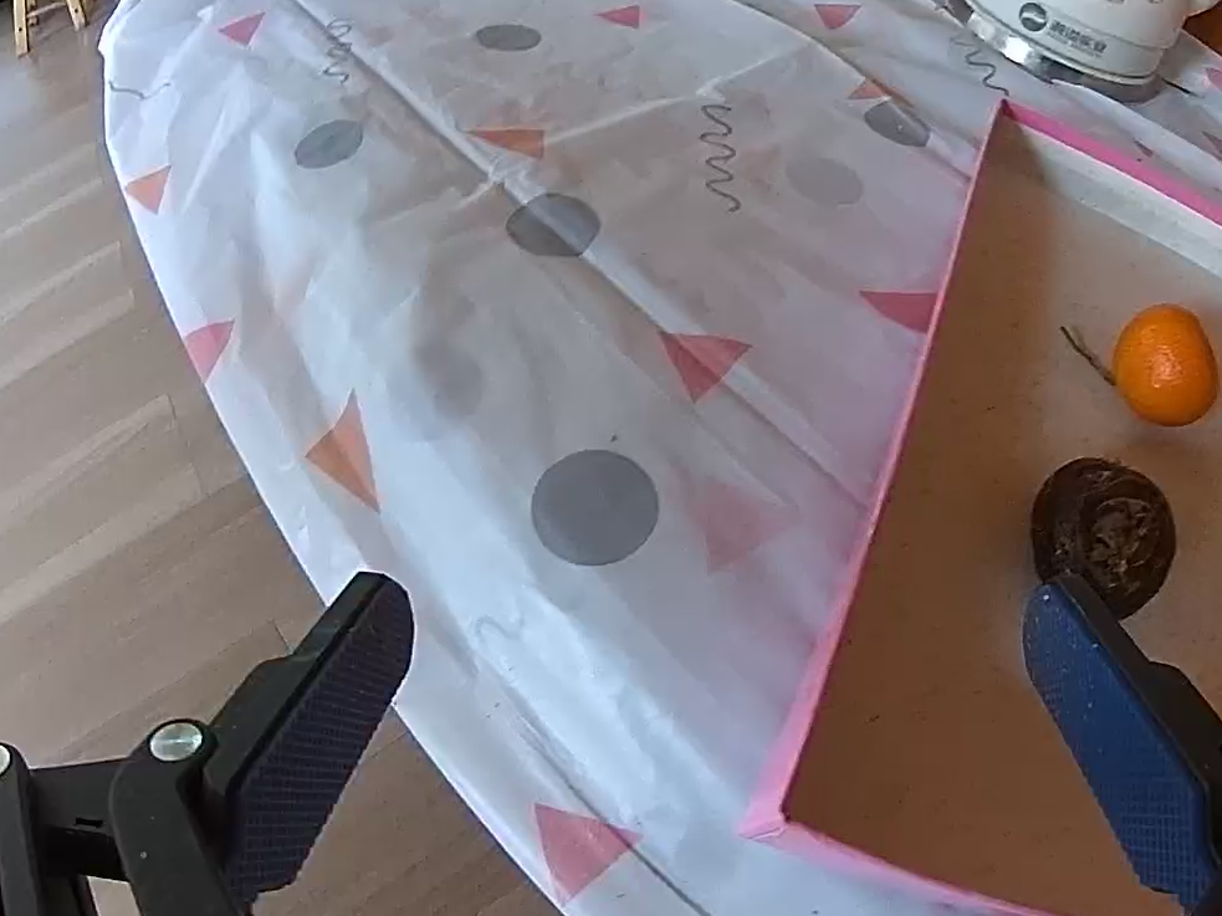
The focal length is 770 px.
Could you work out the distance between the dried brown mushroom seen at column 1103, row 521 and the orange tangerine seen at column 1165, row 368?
approximately 0.067 metres

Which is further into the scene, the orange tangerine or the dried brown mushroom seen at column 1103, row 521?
the orange tangerine

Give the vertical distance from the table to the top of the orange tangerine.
approximately 0.038 metres

